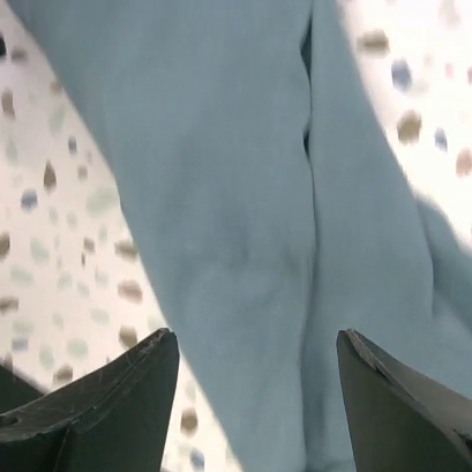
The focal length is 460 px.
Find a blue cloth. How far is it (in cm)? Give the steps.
Pixel: (279, 241)
Edges: (146, 267), (387, 148)
Size in pixels = √((387 − 146)² + (267 − 148)²) = 269 px
Physical size ≈ 16.8 cm
Distance from the camera = focal length × physical size ÷ size in pixels = 460 × 16.8 ÷ 269 = 28.7 cm
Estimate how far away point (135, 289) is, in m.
0.34
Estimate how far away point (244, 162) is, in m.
0.28
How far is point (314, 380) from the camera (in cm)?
30.0
